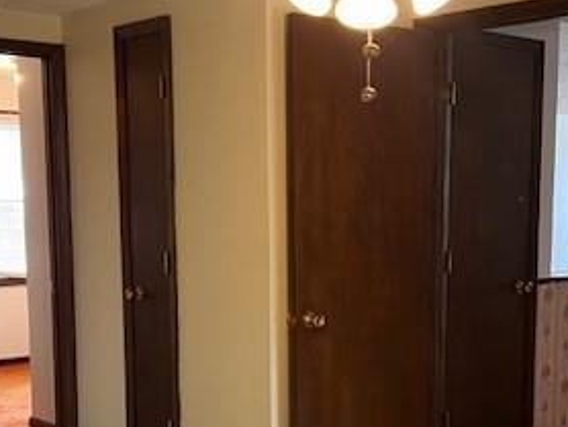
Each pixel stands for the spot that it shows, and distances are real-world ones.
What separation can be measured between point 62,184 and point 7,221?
2.73 m

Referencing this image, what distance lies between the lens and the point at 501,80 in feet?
14.4

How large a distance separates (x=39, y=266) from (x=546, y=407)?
9.04 ft

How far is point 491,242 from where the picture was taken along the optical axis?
4359 millimetres

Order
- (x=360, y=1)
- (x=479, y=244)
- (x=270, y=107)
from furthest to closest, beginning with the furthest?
(x=479, y=244) → (x=270, y=107) → (x=360, y=1)

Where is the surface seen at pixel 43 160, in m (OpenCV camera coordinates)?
(-1.22, -0.26, 4.88)

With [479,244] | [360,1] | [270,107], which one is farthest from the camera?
[479,244]

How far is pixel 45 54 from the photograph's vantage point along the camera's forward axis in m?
4.70

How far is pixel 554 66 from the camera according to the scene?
4.66 metres

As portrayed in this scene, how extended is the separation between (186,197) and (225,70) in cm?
56

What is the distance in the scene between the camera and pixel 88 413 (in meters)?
4.78

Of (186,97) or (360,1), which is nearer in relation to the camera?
(360,1)

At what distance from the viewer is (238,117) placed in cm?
367

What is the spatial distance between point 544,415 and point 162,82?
250 cm

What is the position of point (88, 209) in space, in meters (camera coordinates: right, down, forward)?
(-0.96, -0.01, 4.66)

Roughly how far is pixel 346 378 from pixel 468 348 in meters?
0.88

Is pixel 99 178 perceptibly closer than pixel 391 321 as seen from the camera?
No

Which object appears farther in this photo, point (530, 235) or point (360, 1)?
point (530, 235)

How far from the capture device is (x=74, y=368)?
16.0 ft

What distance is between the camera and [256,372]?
363cm

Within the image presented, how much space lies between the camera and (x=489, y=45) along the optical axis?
430 cm

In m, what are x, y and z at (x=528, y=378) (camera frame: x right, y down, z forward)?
(1.20, 0.81, 4.55)

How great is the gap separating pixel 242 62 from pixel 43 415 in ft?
8.52
